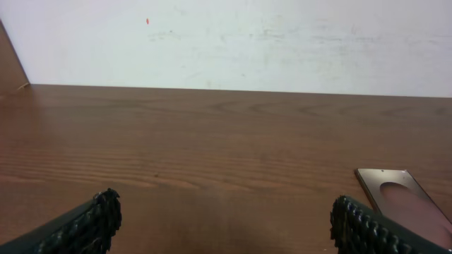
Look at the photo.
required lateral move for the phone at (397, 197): right
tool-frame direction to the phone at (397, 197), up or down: down
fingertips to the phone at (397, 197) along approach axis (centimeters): 16.5
